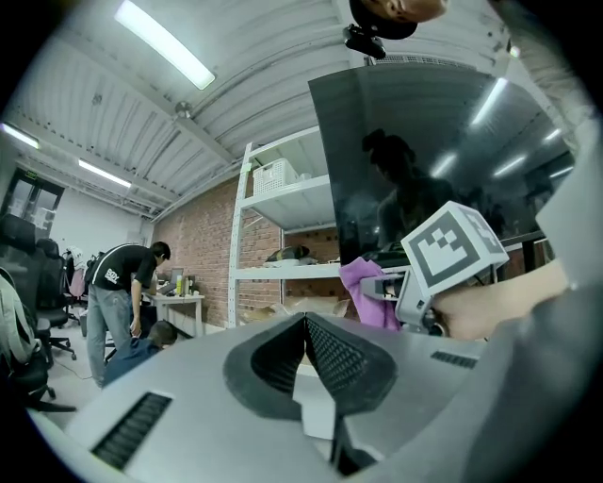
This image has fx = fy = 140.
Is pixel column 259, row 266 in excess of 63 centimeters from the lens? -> Yes.
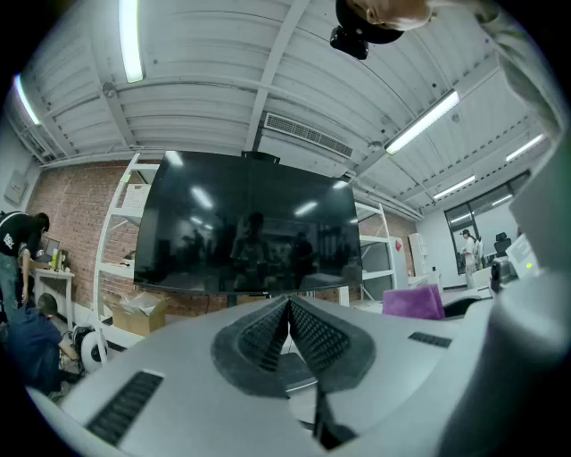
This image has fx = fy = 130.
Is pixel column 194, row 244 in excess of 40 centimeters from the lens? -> Yes.
